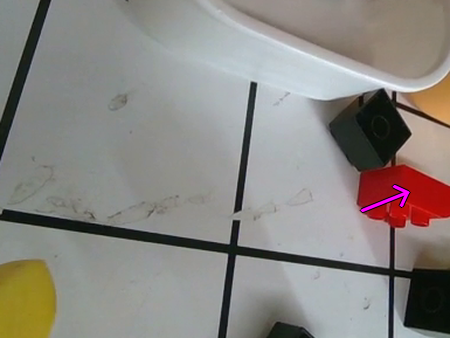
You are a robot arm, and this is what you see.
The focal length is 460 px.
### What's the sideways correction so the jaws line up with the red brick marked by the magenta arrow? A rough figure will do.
Around 6 centimetres to the right.

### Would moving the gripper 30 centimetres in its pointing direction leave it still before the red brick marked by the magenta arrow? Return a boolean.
false

